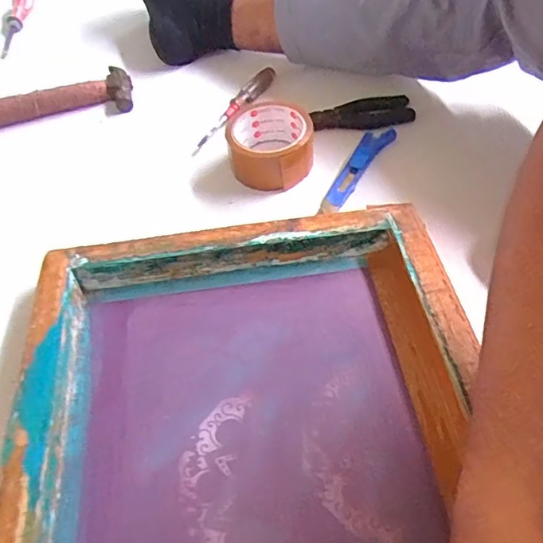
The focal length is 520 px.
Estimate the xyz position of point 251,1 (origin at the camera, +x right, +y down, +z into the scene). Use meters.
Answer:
(-0.026, -0.342, 0.653)

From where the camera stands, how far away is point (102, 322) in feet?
1.55

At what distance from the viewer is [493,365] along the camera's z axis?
29.2 centimetres

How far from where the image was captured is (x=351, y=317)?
46.3 cm

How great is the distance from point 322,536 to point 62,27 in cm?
103.1

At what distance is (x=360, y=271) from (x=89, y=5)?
814mm

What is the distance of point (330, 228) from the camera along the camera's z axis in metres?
0.48

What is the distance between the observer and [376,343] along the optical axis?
44.3cm

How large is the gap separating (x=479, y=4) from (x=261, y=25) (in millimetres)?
280

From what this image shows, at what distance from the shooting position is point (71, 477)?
385mm

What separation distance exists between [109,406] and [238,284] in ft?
0.52

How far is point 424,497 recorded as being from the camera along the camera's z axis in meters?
0.36

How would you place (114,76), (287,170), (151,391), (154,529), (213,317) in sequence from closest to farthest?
(154,529)
(151,391)
(213,317)
(287,170)
(114,76)

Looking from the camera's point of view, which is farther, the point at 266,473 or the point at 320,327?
the point at 320,327

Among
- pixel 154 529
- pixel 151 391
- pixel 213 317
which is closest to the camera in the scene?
pixel 154 529

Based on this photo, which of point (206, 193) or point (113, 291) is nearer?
point (113, 291)

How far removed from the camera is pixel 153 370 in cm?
44.1

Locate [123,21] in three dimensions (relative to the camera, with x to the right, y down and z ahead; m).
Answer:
(-0.222, -0.375, 0.776)

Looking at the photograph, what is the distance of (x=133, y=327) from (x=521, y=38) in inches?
17.77

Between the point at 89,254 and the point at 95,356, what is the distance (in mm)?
96

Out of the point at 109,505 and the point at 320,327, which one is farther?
the point at 320,327

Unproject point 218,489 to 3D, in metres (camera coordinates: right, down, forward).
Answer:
(-0.039, 0.159, 0.377)

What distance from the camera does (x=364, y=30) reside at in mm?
603
